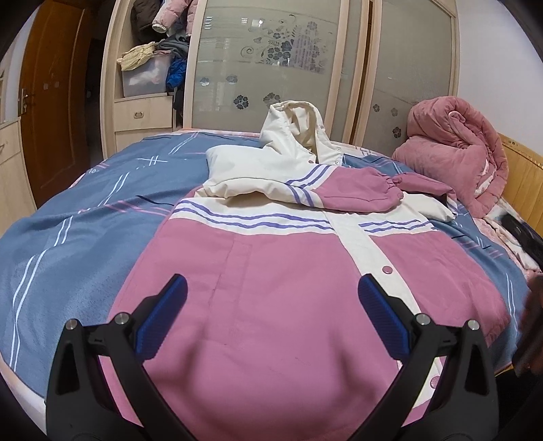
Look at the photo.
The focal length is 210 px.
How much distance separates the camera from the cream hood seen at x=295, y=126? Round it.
0.62 m.
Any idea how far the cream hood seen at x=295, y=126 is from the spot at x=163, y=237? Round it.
0.55 m.
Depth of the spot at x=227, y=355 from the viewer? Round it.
0.12 m.
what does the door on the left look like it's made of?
it looks like it's made of brown wood.
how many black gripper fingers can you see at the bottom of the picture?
there are two black gripper fingers.
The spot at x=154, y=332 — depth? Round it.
0.07 m.
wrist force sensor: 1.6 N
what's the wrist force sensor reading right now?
it's reading 1.6 N.
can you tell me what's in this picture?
a pink, cream and blue hooded garment is spread out on a blue bed in front of a wardrobe with sliding doors, with a black gripper reaching in from below.
